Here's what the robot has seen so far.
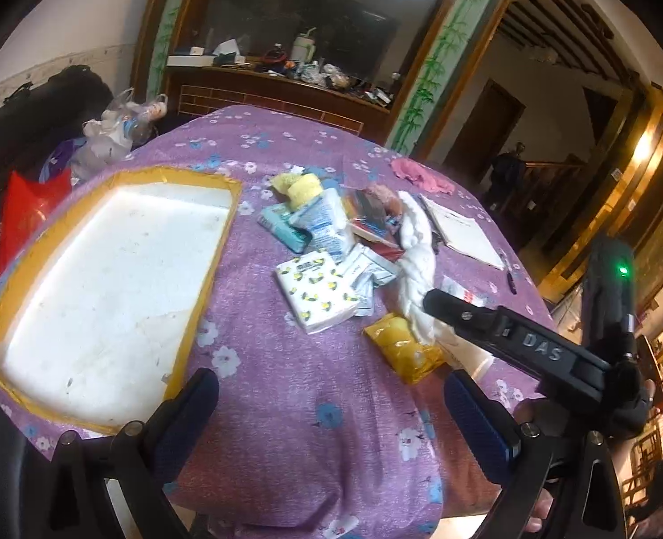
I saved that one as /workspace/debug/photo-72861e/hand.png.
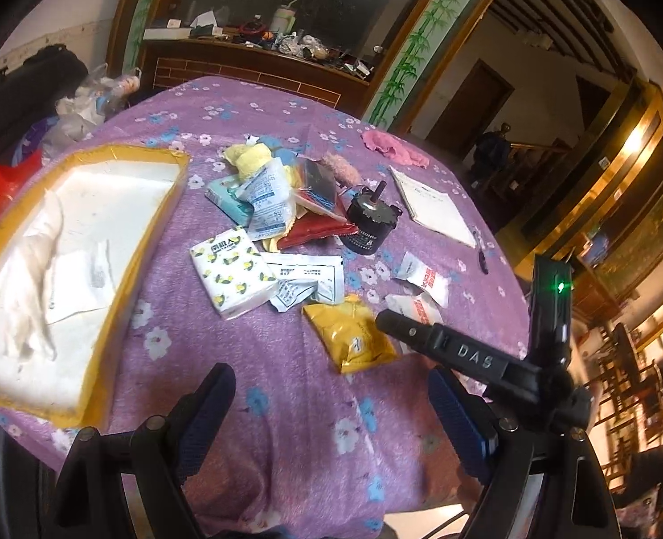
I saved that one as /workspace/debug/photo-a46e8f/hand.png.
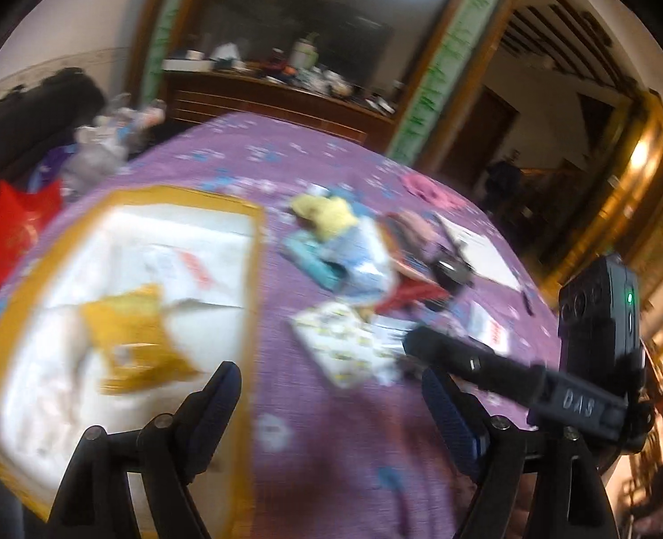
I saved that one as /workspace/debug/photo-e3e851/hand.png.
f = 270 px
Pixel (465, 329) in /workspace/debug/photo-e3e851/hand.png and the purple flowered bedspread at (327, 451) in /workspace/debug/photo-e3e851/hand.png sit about 0.241 meters from each other.
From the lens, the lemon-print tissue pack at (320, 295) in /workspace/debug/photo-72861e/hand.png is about 0.238 meters away.
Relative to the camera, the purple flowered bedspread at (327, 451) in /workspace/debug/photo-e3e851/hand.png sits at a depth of 0.155 meters.
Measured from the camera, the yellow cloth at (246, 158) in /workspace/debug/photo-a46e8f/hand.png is 0.288 meters away.
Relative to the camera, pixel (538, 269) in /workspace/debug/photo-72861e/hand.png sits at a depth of 1.794 meters.
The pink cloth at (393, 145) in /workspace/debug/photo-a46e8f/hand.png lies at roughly 0.648 meters from the camera.
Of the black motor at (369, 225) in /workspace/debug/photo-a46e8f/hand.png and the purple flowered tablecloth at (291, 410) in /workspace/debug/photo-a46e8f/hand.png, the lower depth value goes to the purple flowered tablecloth.
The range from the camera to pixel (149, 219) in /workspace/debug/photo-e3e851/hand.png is 0.251 meters.
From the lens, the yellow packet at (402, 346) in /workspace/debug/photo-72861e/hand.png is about 0.227 meters away.
